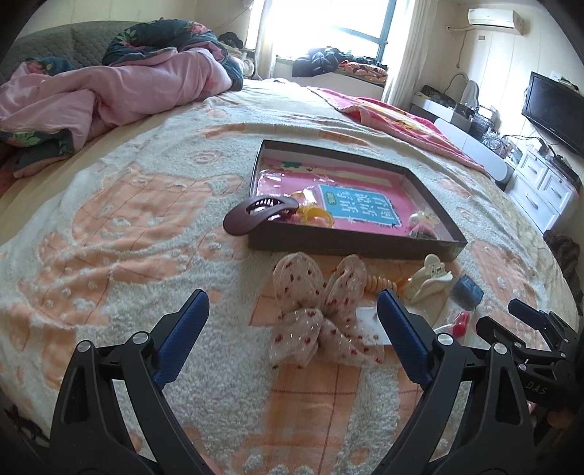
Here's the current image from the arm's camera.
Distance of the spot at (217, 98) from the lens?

Somewhere near 66.8 centimetres.

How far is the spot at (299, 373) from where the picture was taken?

Somewhere near 14.0 centimetres.

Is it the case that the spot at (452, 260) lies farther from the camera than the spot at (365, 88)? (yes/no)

No

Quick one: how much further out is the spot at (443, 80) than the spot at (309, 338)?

By about 185.8 centimetres.

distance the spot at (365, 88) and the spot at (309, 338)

Somewhere around 298.3 centimetres.

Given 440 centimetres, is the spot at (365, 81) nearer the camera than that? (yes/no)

Yes

